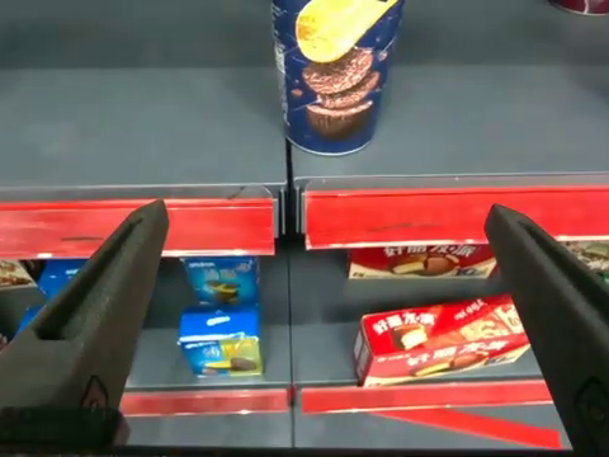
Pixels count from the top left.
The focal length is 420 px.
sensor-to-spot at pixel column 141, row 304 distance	4.1 in
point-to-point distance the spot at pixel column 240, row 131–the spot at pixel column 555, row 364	9.6 in
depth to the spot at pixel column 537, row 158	11.0 in
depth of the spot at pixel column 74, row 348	2.9 in
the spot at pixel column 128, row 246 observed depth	3.9 in
